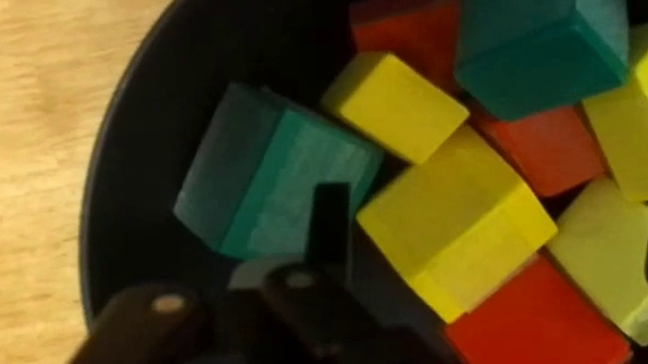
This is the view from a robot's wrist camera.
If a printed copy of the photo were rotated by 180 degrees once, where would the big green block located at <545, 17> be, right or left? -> left
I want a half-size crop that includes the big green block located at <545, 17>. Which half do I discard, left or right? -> left
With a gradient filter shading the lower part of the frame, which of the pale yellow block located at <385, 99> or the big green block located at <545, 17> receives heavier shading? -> the pale yellow block
